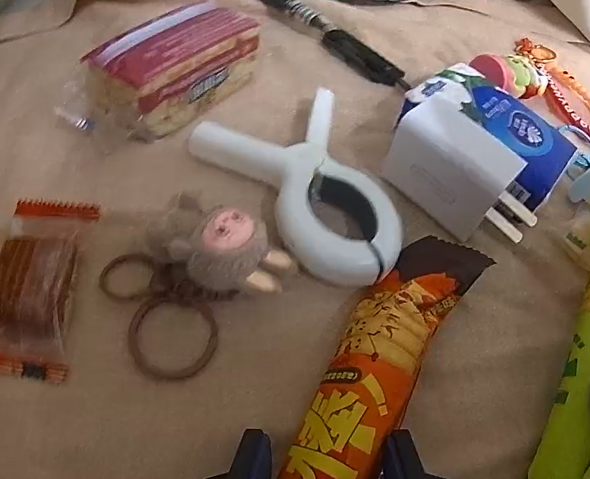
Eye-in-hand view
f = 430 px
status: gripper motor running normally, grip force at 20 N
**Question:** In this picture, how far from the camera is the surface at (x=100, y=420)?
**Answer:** It's about 121 mm away.

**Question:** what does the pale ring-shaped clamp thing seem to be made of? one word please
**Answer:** plastic

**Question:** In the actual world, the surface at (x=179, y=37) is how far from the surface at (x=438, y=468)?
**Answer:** About 196 mm.

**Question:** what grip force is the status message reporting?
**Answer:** 20 N

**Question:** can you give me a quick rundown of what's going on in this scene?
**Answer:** a bunch of small items is spread out on a beige cloth surface, including wrapped snacks, a white plug, a pale ring-shaped clamp and a fuzzy little doll charm. there's also a black pen near the top, and dark gripper tips show at the bottom edge around an orange wrapper.

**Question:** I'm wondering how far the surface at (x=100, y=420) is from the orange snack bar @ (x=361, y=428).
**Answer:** Just about 83 mm.

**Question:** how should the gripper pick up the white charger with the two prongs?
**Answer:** grip it by the sides of its boxy body and avoid pressing on the metal prongs.

